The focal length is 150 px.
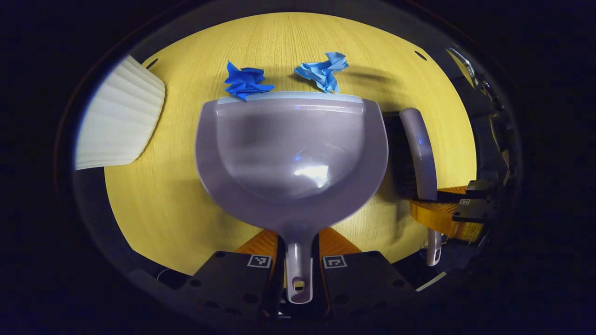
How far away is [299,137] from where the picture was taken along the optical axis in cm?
17.0

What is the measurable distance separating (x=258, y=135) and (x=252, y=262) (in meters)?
0.147

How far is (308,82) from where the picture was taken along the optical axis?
203 mm

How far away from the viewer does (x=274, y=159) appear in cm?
16.9

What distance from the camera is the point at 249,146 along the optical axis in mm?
167

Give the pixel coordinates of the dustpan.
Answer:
(291,157)

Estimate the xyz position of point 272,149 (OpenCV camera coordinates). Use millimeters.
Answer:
(-29, -27, 169)

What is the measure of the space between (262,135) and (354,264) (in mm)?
166

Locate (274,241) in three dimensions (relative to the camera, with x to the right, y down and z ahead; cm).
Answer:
(-1.8, 6.4, 10.5)

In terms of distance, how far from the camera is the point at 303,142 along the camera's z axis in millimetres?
171

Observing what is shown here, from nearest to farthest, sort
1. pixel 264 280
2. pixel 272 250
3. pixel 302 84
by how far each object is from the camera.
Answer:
pixel 264 280 → pixel 272 250 → pixel 302 84

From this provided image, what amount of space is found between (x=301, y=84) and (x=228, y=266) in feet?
0.863

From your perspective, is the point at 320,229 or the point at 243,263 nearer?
the point at 243,263

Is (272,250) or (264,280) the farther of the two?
(272,250)

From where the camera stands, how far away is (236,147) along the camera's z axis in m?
0.165

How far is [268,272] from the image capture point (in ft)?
0.203

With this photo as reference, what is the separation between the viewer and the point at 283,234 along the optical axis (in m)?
0.117
